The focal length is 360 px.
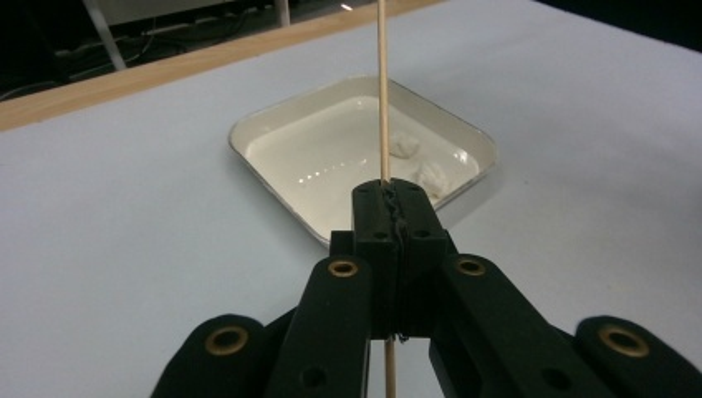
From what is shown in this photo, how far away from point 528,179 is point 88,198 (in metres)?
0.303

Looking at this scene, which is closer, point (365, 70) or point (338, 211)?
point (338, 211)

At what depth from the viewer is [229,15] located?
79.92 inches

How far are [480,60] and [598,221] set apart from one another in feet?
0.735

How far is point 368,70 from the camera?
36.4cm

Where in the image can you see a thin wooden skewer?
(383, 92)

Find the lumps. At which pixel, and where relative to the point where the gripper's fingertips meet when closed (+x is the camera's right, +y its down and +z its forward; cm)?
(432, 179), offset (4.7, -1.6, 13.9)

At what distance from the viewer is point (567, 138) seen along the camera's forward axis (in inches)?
11.43

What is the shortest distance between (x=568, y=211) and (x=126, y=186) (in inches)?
11.76

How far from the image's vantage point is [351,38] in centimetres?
41.5

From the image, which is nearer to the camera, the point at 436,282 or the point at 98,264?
the point at 436,282

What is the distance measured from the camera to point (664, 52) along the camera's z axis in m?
0.406

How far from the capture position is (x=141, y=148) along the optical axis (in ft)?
0.899

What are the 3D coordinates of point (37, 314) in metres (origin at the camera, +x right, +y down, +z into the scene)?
(-0.160, 0.059, 0.182)

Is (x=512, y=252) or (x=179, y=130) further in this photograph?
(x=179, y=130)

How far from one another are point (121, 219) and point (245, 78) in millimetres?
183

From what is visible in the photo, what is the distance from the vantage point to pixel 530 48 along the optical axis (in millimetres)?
406

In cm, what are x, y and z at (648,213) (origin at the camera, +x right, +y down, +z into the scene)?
(19.7, 0.9, 23.6)

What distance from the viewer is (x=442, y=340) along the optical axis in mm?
74
